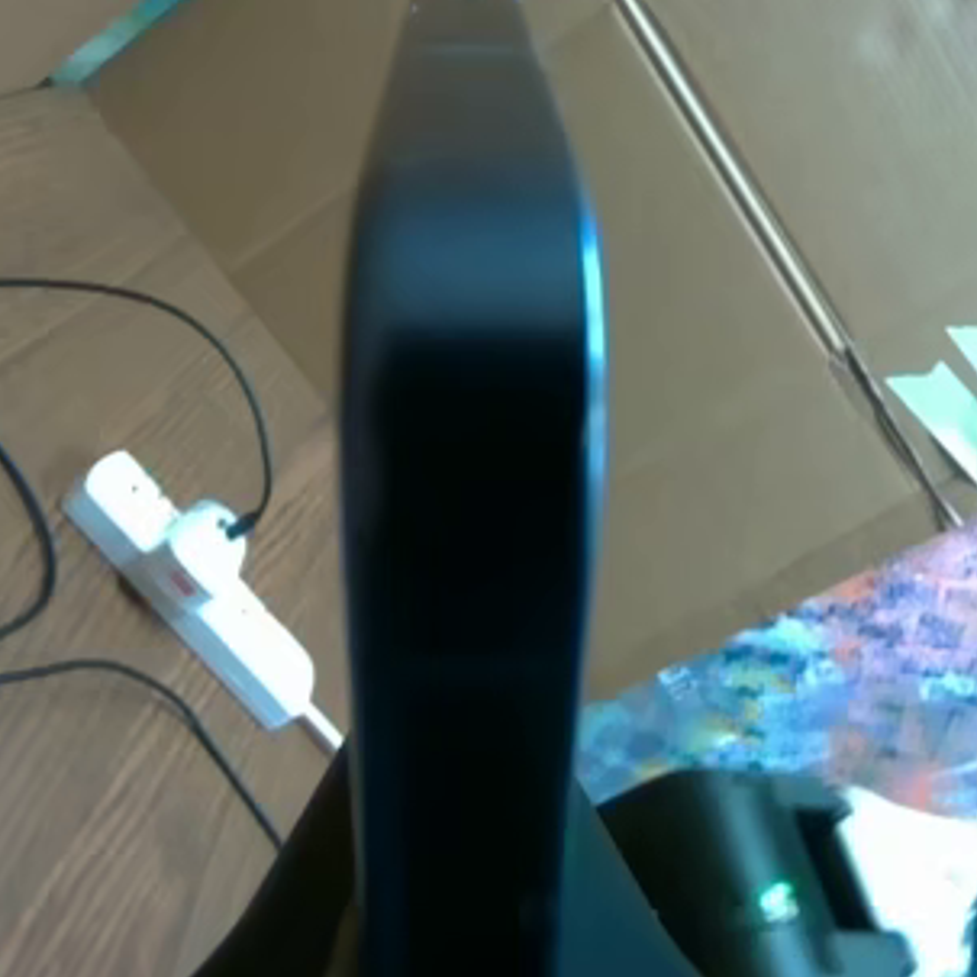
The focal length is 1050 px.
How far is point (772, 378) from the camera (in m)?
0.984
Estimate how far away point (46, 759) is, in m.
0.521
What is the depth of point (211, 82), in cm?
93.6
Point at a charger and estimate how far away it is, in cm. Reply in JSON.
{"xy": [178, 549], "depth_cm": 62.1}
